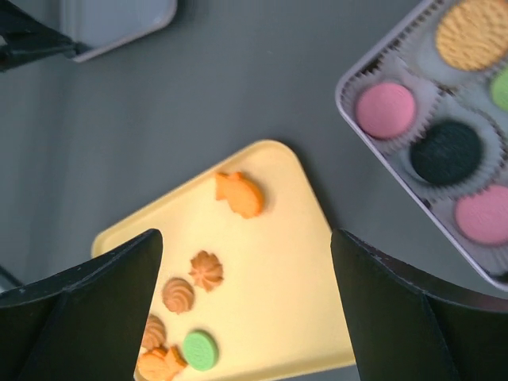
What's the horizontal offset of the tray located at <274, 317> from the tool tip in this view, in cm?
2.4 to the right
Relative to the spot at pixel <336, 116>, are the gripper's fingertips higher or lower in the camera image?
lower
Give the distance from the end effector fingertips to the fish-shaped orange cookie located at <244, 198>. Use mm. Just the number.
157
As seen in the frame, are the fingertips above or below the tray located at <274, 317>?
above
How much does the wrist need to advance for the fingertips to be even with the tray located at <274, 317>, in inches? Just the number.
1.0
